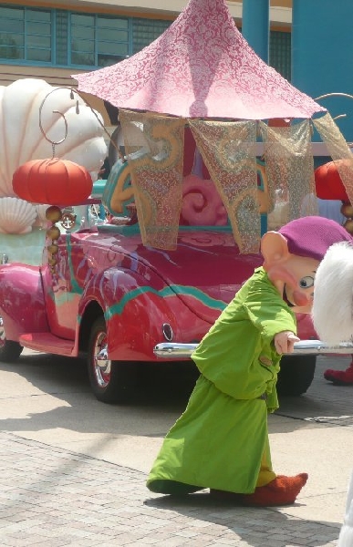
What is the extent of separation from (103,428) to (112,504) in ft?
8.48

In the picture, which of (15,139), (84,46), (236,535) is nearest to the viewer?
(236,535)

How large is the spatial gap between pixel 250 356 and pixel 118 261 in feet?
13.6

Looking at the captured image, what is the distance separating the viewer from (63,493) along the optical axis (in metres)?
7.67

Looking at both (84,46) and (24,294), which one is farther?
(84,46)

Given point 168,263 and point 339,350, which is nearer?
point 339,350

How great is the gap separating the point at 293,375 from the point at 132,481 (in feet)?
12.6

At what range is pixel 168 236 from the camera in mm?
11304

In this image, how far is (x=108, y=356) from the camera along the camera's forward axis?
11.0 m

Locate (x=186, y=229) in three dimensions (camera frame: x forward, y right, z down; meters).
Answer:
(11.76, 0.08, -0.33)

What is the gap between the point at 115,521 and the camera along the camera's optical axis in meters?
7.03

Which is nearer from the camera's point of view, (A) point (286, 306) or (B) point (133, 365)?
(A) point (286, 306)

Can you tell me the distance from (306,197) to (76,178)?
5.99 ft

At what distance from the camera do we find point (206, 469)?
285 inches

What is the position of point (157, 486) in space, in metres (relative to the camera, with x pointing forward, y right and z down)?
(7.43, -0.09, 1.02)

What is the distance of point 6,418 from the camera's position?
33.9 ft

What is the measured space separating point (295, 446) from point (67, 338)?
369cm

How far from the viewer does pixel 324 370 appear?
13.7 metres

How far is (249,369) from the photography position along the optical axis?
7.26 metres

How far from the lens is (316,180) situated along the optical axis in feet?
42.2

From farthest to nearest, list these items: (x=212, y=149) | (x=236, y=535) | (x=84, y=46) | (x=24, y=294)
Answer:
(x=84, y=46)
(x=24, y=294)
(x=212, y=149)
(x=236, y=535)

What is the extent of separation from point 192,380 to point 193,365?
0.77 feet

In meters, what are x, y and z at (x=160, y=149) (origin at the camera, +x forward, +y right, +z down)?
(11.14, -0.12, -0.89)
